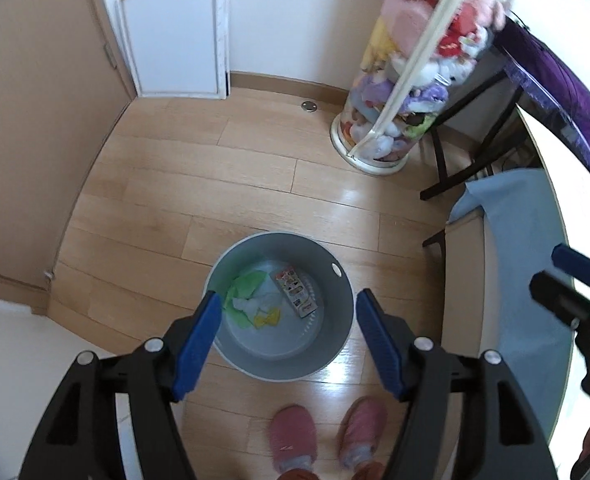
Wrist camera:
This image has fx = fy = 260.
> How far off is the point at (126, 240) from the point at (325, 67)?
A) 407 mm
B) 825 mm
B)
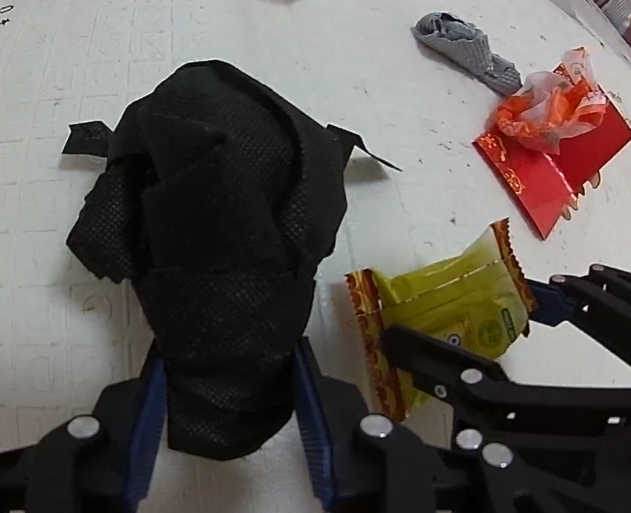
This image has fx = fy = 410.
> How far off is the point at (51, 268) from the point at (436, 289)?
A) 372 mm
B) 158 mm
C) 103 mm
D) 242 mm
B)
